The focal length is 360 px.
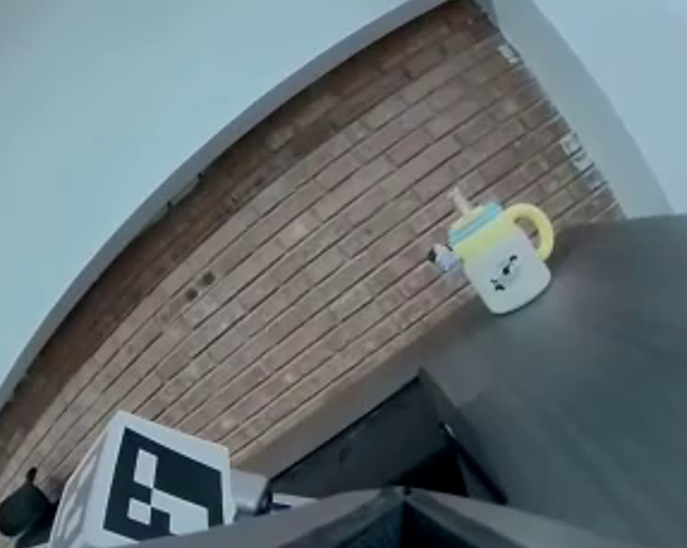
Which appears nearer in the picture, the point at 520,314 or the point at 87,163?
the point at 520,314

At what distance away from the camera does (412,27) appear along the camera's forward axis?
87.8 cm

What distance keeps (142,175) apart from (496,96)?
90.9 centimetres

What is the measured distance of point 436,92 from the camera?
880 mm

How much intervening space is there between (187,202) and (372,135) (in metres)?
0.520

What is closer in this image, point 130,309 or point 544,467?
point 544,467

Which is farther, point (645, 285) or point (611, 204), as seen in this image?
point (611, 204)

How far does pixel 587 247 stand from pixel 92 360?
135.3 cm

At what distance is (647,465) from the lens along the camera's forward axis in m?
0.149

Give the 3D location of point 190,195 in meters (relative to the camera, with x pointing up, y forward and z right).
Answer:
(0.217, 0.974, -0.418)

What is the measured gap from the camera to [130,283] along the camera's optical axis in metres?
1.010

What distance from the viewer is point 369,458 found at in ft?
0.865

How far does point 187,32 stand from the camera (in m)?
0.824

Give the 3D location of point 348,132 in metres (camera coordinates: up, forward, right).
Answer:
(0.362, 0.914, 0.006)

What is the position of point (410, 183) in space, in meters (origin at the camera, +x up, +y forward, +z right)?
(0.232, 0.899, 0.164)

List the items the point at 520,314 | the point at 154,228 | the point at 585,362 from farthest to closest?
the point at 154,228, the point at 520,314, the point at 585,362

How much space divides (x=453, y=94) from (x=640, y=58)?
47.3 centimetres

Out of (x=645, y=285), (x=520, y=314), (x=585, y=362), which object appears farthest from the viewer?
(x=520, y=314)

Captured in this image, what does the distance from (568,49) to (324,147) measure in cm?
62.9

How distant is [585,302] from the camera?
1.242 feet

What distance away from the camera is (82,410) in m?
1.062

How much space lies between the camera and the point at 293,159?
36.79 inches

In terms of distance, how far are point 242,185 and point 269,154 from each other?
105 mm
